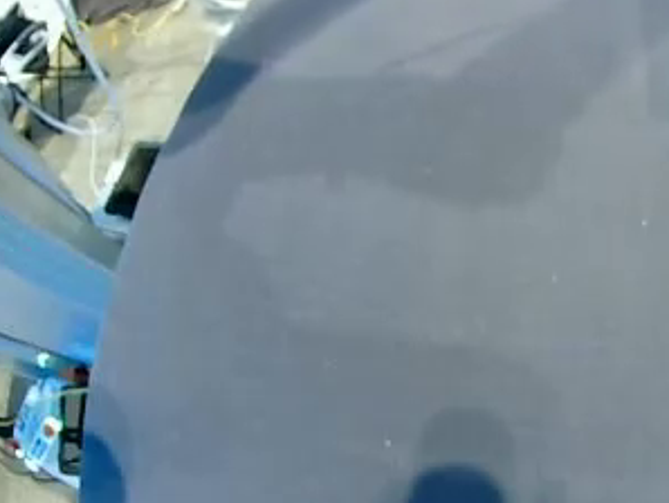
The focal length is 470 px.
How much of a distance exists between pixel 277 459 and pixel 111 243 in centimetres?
68.3

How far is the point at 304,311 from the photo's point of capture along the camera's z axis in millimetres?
380

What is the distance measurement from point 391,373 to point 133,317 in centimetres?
26.1

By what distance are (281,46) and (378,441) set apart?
0.44 m

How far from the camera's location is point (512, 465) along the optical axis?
288 millimetres

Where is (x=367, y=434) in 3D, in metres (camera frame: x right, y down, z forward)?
(0.020, 0.132, 0.327)

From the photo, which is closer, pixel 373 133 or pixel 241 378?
pixel 241 378

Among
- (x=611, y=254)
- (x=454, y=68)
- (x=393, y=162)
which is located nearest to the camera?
(x=611, y=254)

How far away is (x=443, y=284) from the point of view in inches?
14.03

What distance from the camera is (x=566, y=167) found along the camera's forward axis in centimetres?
37.0

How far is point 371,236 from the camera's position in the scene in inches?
15.34

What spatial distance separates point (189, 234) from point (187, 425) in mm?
173

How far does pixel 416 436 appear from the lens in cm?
31.7

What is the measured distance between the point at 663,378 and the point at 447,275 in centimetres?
18.7

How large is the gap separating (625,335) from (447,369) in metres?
0.14

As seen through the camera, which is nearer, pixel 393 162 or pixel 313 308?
pixel 313 308

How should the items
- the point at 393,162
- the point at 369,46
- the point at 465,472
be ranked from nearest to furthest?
the point at 465,472
the point at 393,162
the point at 369,46

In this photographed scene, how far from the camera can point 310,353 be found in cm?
36.4

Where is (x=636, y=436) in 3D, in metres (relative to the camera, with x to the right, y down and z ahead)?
(0.212, 0.131, 0.268)

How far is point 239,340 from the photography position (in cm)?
38.8

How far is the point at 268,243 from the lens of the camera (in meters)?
0.42

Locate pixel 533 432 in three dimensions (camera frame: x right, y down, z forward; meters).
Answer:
(0.137, 0.127, 0.293)

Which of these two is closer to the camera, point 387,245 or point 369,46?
point 387,245
